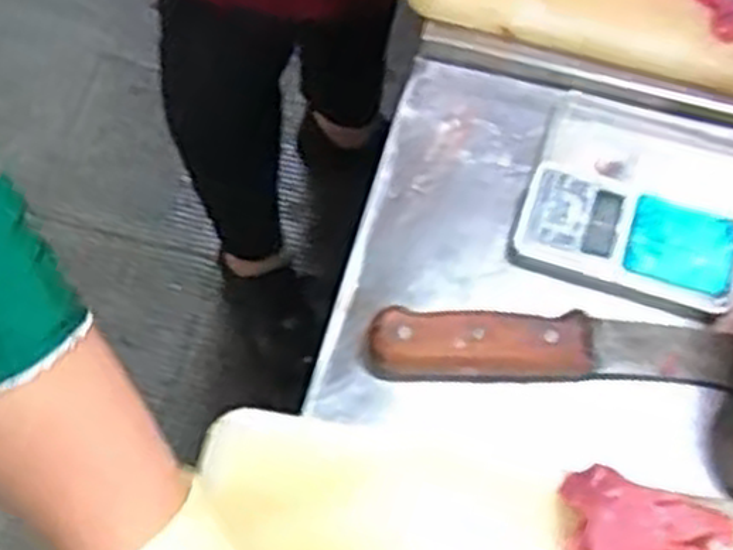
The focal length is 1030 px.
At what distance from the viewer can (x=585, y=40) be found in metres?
0.623

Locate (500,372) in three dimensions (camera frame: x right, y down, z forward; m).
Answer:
(0.070, 0.051, 0.540)

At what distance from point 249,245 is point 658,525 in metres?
0.877

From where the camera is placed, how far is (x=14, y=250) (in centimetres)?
34.5

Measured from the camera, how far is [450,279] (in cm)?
56.8

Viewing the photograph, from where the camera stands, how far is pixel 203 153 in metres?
1.239

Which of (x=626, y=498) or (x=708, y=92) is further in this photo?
(x=708, y=92)

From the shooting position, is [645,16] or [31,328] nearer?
[31,328]

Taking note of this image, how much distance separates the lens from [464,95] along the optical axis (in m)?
0.632

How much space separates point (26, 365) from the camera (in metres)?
0.346

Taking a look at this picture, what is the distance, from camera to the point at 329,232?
148.3 cm

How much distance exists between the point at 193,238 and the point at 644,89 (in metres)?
0.930

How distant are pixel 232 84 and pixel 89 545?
2.833 ft

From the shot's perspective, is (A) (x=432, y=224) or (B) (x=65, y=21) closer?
(A) (x=432, y=224)

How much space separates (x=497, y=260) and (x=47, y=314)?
29.0 centimetres

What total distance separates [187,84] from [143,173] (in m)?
0.347

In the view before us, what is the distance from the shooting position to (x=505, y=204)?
593 mm

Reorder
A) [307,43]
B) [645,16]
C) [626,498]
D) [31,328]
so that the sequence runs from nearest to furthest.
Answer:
[31,328] → [626,498] → [645,16] → [307,43]

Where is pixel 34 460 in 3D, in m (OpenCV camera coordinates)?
(-0.114, 0.064, 0.351)

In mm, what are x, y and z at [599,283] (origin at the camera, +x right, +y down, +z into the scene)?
(127, 5, 564)

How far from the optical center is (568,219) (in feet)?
1.887

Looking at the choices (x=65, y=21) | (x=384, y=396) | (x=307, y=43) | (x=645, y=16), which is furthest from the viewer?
(x=65, y=21)

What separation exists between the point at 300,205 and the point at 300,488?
3.332 feet
